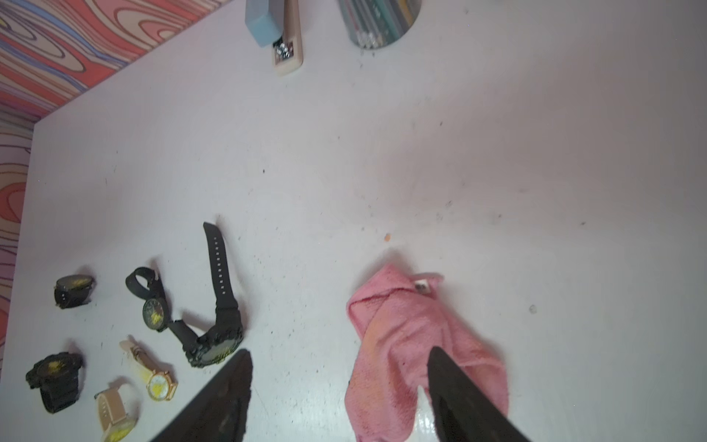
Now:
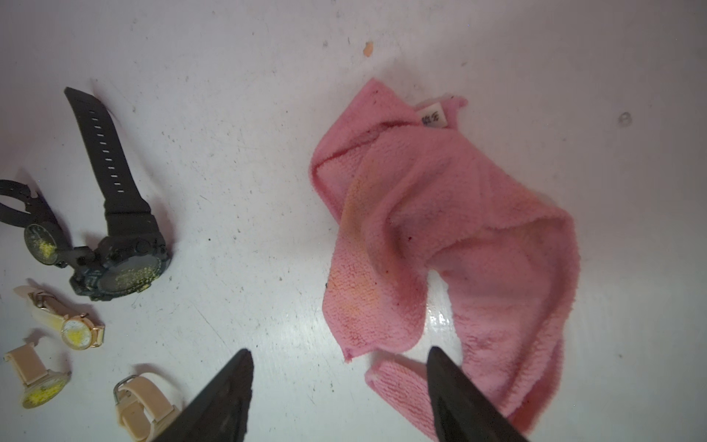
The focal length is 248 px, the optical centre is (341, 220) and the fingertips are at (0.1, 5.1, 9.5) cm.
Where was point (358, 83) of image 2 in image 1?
[380, 254]
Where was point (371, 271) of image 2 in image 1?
[380, 378]
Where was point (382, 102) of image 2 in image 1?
[392, 278]
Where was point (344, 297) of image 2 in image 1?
[360, 394]
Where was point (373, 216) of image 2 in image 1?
[382, 344]
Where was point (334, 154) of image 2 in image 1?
[362, 299]
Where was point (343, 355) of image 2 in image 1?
[356, 440]
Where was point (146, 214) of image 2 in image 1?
[235, 310]
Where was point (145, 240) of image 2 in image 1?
[233, 329]
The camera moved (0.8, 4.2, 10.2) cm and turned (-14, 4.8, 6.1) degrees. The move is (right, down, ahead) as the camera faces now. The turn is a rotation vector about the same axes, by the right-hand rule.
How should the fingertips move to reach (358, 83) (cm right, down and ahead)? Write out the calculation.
Match in image 1: (380, 254)
Lens distortion: small, but non-square pixels can throw off triangulation
Depth by eye ≈ 14.4 cm
Right of the camera ≈ 1.0 cm
Down from the camera ≈ -7.4 cm
From the fingertips = (right, down, depth) − fingertips = (1.0, -7.4, 14.4) − (0.1, 5.1, 9.5) = (0.9, -12.5, 4.9) cm
If I closed now, would that point be between the fingertips? no
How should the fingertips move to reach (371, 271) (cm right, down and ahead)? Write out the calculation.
Match in image 1: (380, 378)
Lens distortion: small, but non-square pixels can throw off triangulation
Depth by eye ≈ 13.7 cm
Right of the camera ≈ 1.7 cm
Down from the camera ≈ 2.6 cm
From the fingertips = (right, down, depth) − fingertips = (1.7, 2.6, 13.7) − (0.1, 5.1, 9.5) = (1.6, -2.5, 4.2) cm
If I closed now, would that point be between the fingertips? no
